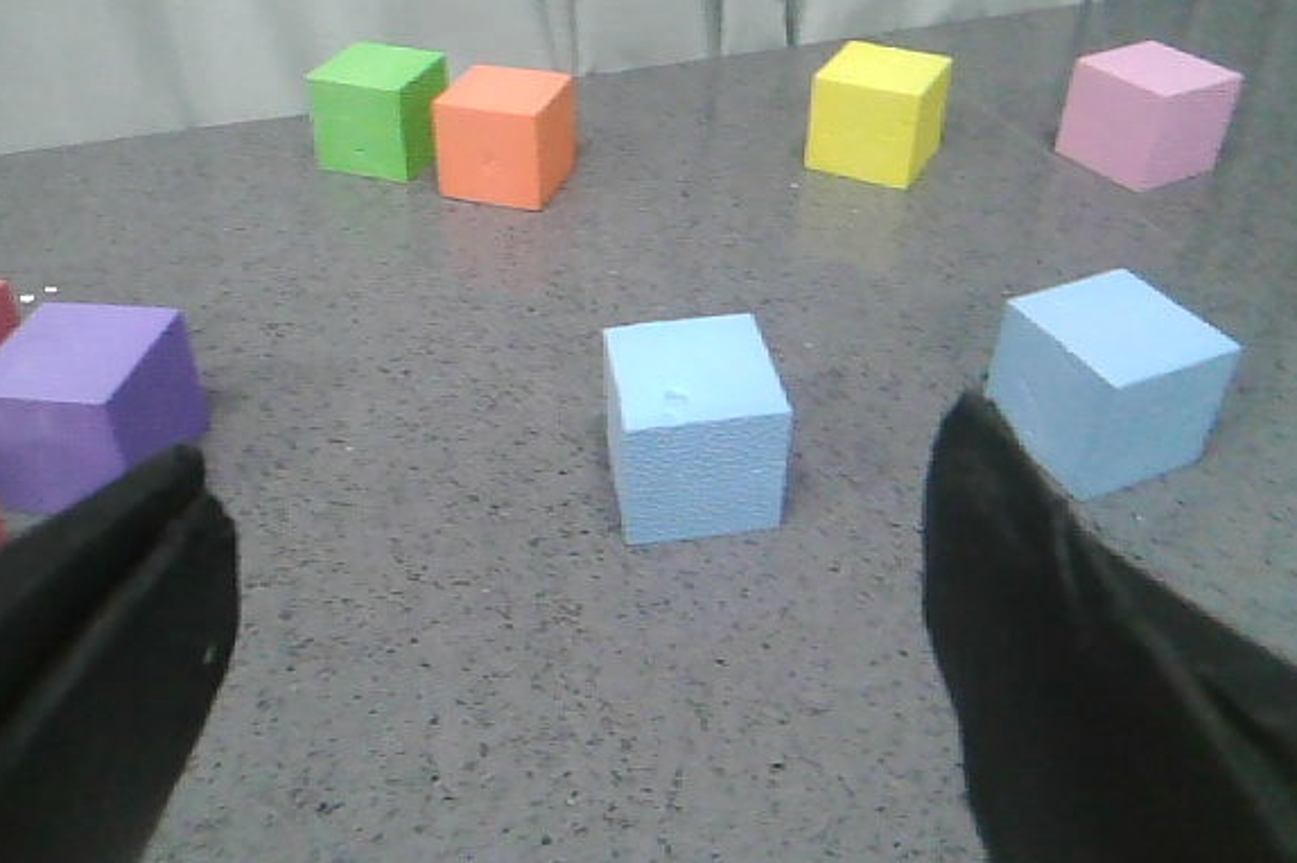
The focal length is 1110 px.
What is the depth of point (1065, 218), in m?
0.608
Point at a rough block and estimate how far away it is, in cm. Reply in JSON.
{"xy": [697, 425], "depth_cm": 38.7}
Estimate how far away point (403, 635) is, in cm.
38.7
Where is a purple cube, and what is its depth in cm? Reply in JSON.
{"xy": [77, 403], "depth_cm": 40.2}
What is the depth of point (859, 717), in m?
0.355
